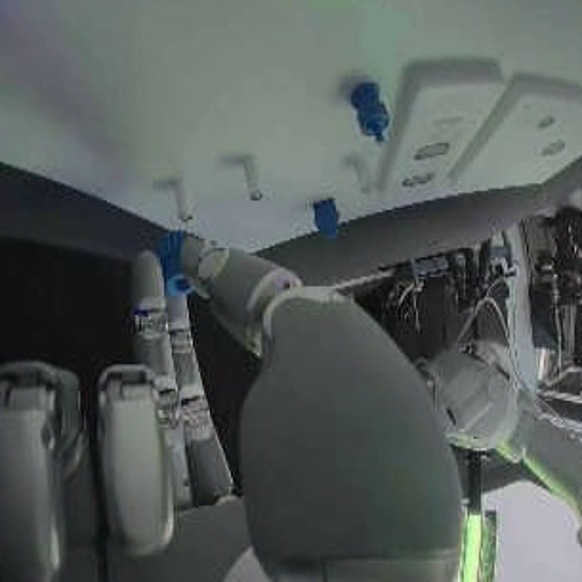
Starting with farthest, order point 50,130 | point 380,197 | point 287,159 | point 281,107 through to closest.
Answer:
point 380,197 → point 287,159 → point 281,107 → point 50,130

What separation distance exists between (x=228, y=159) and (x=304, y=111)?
46 mm

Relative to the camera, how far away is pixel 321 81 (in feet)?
0.34

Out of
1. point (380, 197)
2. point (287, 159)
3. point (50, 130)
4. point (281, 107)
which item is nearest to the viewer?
point (50, 130)

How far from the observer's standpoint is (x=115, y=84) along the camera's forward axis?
6.9 centimetres

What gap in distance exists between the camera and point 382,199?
0.779 feet

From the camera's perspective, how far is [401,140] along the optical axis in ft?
0.47

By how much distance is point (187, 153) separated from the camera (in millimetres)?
119

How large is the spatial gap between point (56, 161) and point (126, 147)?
34 mm

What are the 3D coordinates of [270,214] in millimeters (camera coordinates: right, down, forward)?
(-17, -52, 218)

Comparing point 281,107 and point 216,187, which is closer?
point 281,107

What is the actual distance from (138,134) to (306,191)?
0.13 m

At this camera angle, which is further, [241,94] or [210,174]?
[210,174]

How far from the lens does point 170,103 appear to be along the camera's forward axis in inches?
3.48

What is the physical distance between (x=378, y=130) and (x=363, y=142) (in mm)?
36

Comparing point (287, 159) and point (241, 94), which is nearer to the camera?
point (241, 94)

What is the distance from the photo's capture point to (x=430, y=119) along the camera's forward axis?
12.8cm

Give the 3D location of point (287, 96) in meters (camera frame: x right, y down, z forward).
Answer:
(0.001, -0.070, 0.107)

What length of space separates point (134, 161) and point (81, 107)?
40 mm

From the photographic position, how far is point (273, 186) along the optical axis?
176 mm

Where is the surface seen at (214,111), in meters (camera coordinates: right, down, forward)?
(-0.030, -0.064, 0.102)

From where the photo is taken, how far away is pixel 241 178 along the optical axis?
15.7 centimetres

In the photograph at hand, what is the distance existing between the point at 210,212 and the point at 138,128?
3.72 inches
